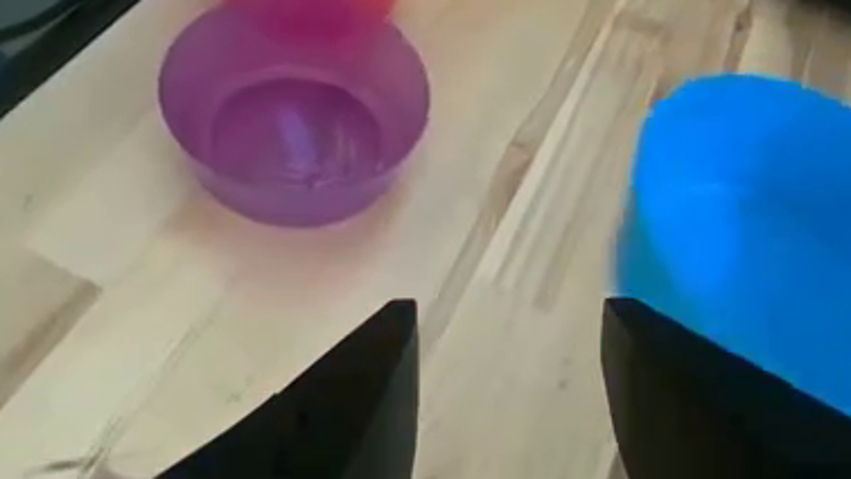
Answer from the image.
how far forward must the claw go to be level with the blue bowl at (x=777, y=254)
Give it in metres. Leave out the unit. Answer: 0.125
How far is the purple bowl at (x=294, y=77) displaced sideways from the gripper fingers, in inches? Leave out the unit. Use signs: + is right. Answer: -3.7
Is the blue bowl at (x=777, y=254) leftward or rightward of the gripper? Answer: right
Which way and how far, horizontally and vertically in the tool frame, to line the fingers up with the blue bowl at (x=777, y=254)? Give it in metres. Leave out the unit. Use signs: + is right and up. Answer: (0.097, -0.046)
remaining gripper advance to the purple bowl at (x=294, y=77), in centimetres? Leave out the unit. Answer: 29.0
